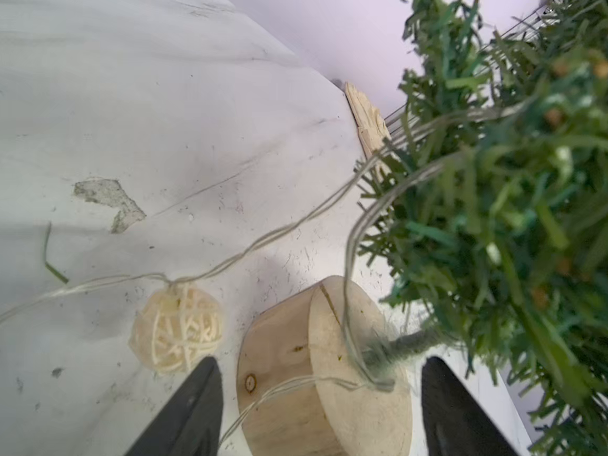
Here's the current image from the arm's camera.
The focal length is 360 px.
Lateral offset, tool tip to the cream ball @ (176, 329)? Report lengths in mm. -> left: 53mm
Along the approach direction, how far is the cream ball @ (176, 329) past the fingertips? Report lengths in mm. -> 25mm
